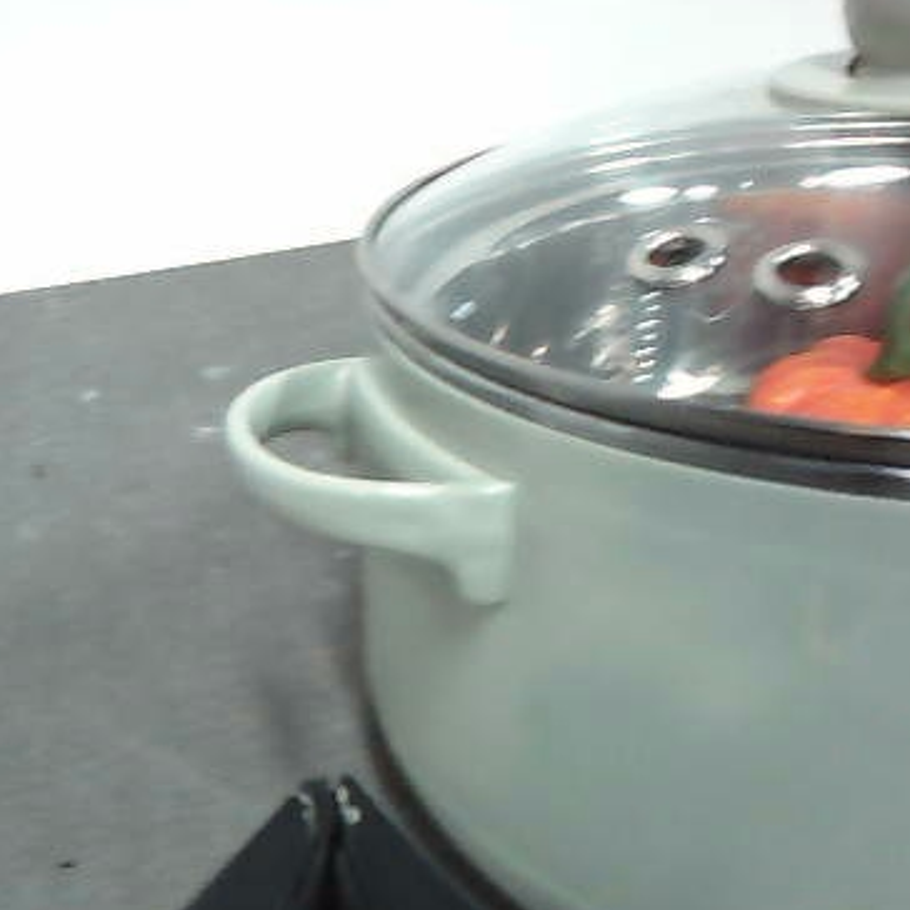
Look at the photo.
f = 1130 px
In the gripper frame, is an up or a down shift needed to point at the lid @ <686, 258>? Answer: up
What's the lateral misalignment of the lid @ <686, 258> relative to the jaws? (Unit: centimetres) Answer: right by 10.0 centimetres
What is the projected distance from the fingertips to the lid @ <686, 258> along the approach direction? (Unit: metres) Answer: 0.216 metres
